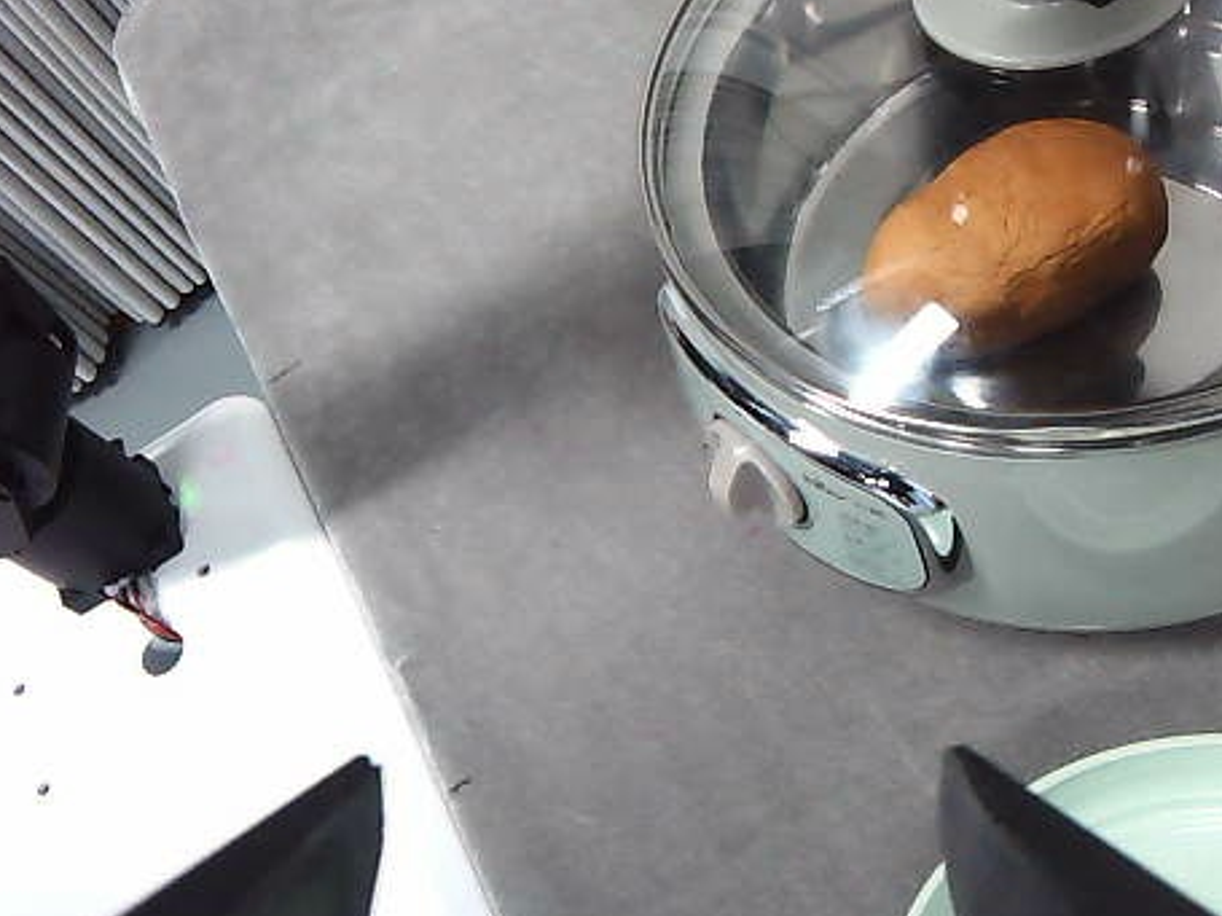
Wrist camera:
**If the potato were shoved to the left across the picture, would it head toward the middle or the edge?**
The middle.

**Is the potato closer to the left or right edge of the photo?**
Right.

